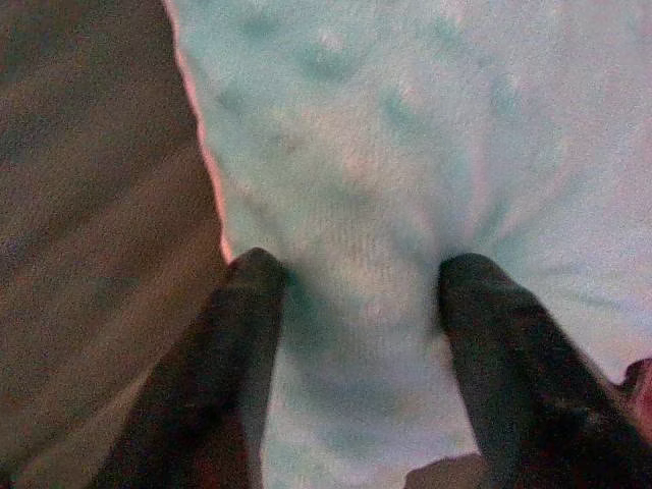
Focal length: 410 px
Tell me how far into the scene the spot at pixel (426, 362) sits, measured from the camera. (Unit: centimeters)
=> About 9.2 centimeters
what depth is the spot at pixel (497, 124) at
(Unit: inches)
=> About 3.6 inches
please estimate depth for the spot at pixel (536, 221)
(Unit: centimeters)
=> About 10.5 centimeters
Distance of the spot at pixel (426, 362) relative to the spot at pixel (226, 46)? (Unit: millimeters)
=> About 93 millimeters
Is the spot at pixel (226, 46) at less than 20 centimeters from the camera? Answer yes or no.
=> Yes
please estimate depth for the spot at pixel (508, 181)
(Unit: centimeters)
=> About 9.7 centimeters
